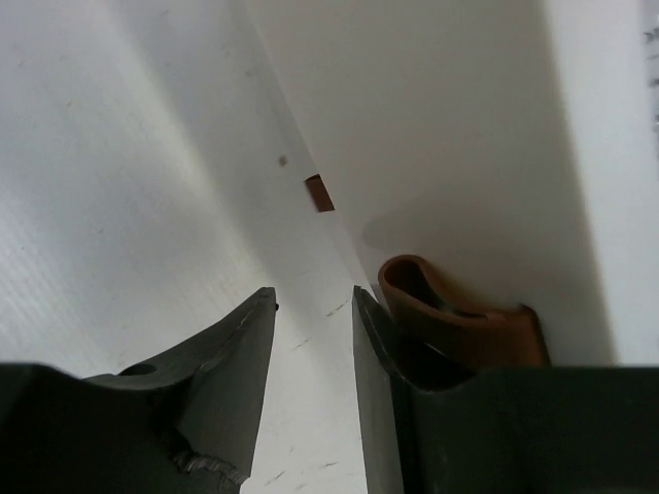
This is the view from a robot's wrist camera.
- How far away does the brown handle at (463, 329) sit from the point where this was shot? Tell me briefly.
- The depth of the brown handle at (463, 329) is 3.8 in.
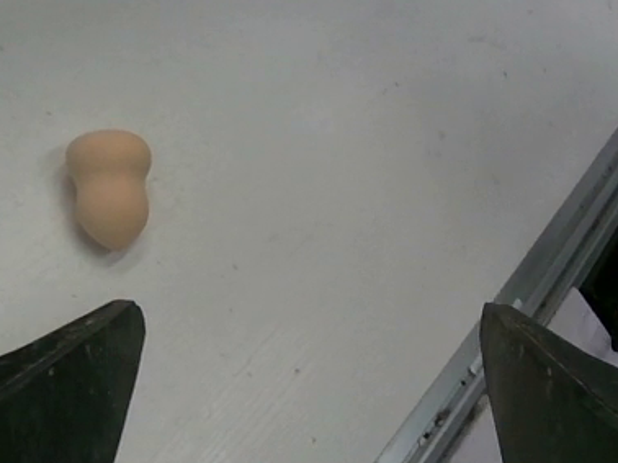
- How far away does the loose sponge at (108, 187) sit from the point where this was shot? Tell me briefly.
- The depth of the loose sponge at (108, 187) is 11.7 in.
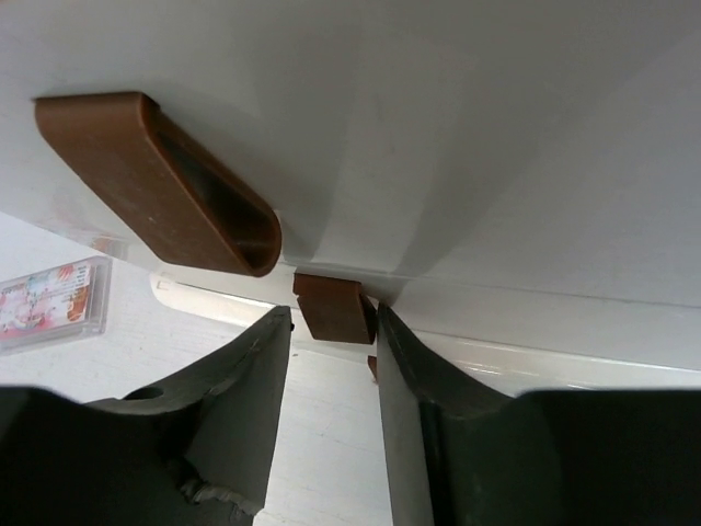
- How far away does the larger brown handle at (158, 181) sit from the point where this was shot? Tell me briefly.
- The depth of the larger brown handle at (158, 181) is 2.7 in.
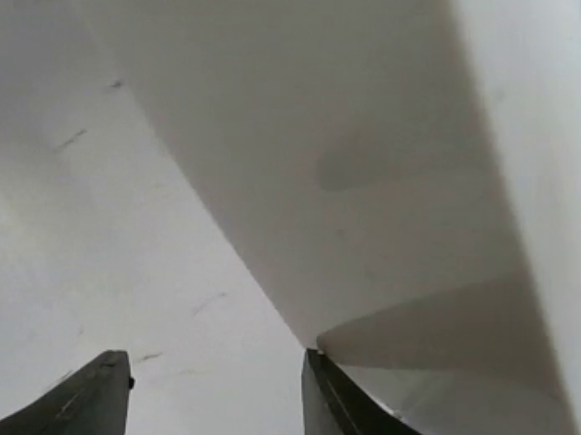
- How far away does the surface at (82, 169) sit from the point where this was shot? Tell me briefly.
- The depth of the surface at (82, 169) is 10.3 in.
